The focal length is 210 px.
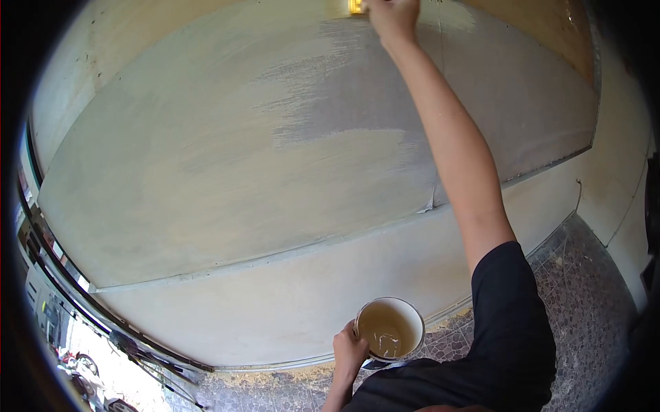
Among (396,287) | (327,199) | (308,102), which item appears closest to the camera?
(308,102)

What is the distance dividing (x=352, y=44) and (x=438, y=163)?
0.853 feet

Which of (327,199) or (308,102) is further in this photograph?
(327,199)

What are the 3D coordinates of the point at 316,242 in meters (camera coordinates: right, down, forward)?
(-0.061, 0.097, 0.571)

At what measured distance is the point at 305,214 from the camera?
1.671 feet

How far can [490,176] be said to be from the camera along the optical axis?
8.68 inches

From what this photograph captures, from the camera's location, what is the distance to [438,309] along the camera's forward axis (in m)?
1.455

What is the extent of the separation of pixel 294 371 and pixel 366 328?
110.0cm

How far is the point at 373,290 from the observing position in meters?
0.696

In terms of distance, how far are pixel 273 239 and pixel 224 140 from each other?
289 mm

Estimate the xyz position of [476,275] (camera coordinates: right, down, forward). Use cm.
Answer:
(17.7, 8.9, 22.0)

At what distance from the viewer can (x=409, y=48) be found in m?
0.207

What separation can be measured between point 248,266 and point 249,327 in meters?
0.410

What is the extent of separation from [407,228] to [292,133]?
1.386 feet

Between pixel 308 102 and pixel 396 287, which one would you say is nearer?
pixel 308 102

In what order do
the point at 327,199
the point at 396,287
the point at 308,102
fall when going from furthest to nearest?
the point at 396,287 → the point at 327,199 → the point at 308,102

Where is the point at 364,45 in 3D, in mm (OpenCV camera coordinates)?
(47, -294, 301)

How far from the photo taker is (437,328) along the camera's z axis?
4.160 ft

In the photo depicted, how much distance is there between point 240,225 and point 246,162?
17.0 centimetres

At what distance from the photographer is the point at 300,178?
44.6cm

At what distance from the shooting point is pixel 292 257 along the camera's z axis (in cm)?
55.1

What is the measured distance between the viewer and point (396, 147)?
0.451 meters
